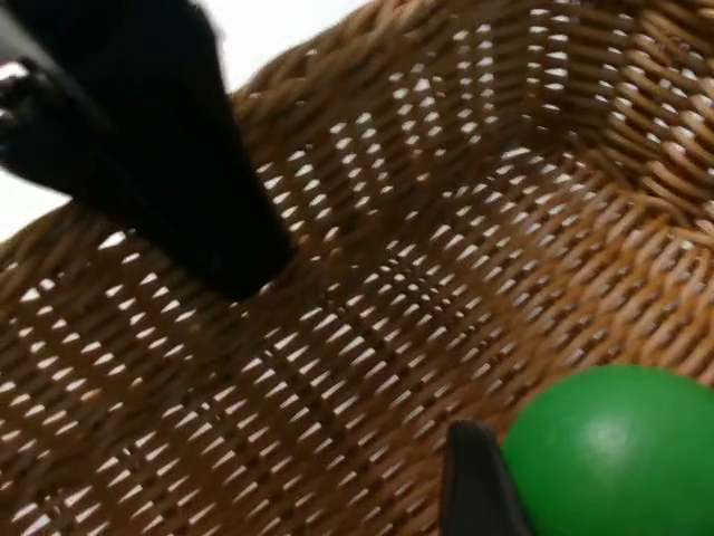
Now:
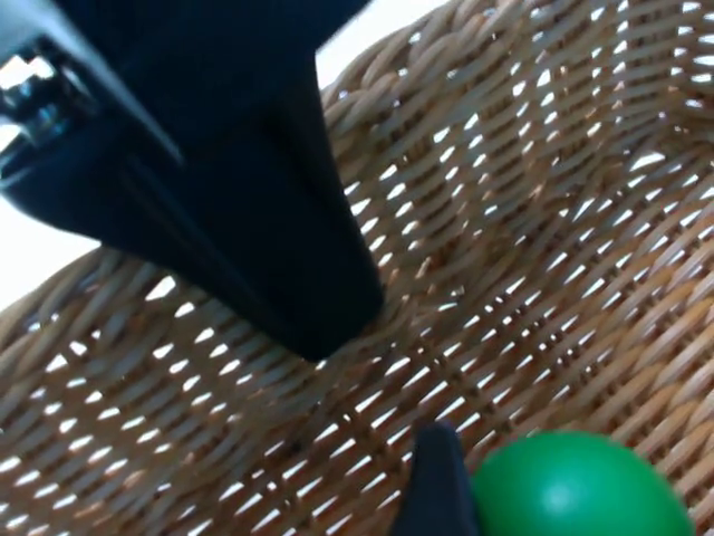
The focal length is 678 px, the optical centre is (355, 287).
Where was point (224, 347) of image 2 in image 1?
[165, 290]
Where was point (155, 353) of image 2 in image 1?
[107, 292]
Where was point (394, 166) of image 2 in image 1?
[300, 151]
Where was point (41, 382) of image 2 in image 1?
[17, 309]
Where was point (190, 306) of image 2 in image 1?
[135, 254]
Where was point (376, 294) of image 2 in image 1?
[286, 248]
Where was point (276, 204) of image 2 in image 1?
[200, 173]
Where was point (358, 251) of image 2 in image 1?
[268, 213]
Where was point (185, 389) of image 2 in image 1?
[132, 322]
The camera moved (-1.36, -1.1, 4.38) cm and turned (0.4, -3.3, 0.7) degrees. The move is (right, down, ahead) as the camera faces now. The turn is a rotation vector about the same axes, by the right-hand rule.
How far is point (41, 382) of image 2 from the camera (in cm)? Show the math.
Same point in image 1: (17, 309)
Lens distortion: small
Corrected for the turn = (17, 309) rotated by (-0.4, 3.3, -0.7) degrees = (65, 317)
Disparity in y = 317 - 382 = -65 px
Pixels from centre = 317 - 287 = 30 px
Depth = (focal length * move down - pixels from centre * move ahead) / disparity = (678 * (-1.1) - 30 * 4.38) / (-65) = (-745.8 - 131.4) / (-65) = -877.2 / (-65) = 13.5 cm
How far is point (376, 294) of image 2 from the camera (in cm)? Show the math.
Same point in image 1: (286, 248)
Lens distortion: small
Corrected for the turn = (286, 248) rotated by (-0.4, 3.3, -0.7) degrees = (325, 254)
Disparity in x = 325 - 376 = -51 px
Pixels from centre = 325 - 355 = -30 px
Depth = (focal length * move right - pixels from centre * move ahead) / disparity = (678 * (-1.36) - (-30) * 4.38) / (-51) = (-922.08 - (-131.4)) / (-51) = -790.68 / (-51) = 15.5 cm
